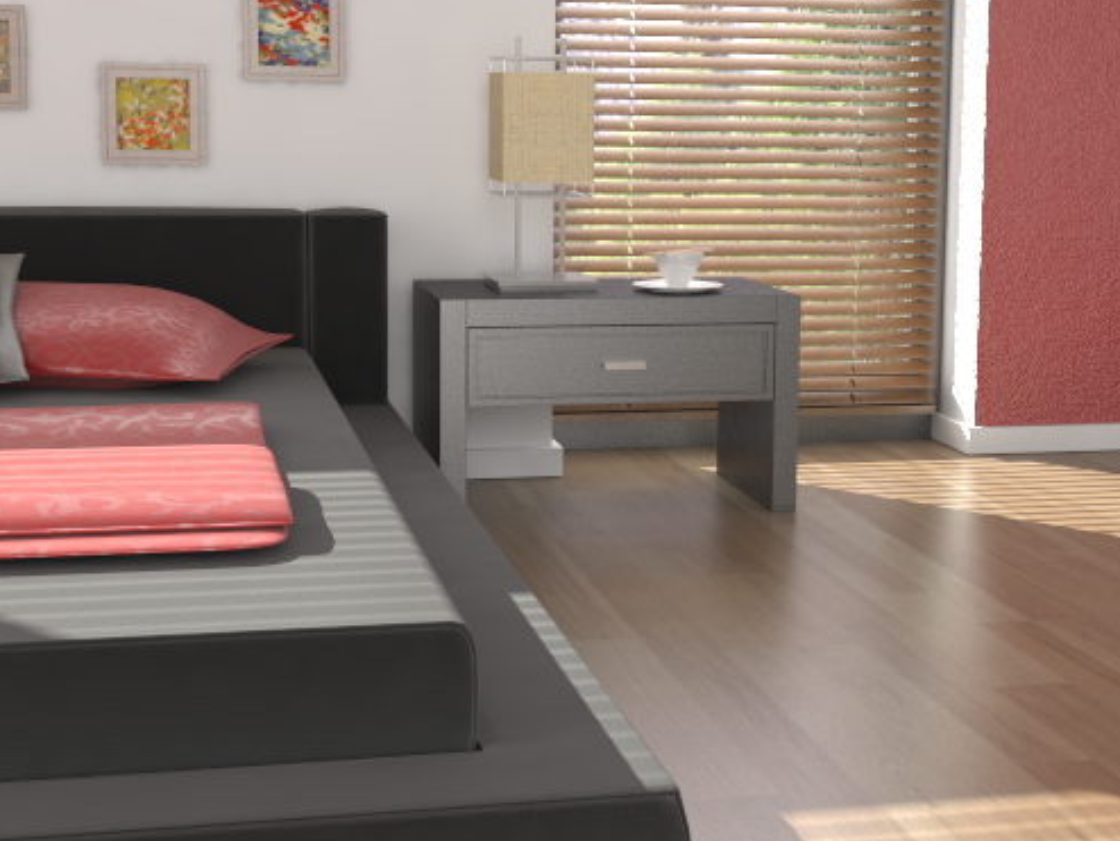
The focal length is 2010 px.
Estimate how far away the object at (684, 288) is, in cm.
396.2
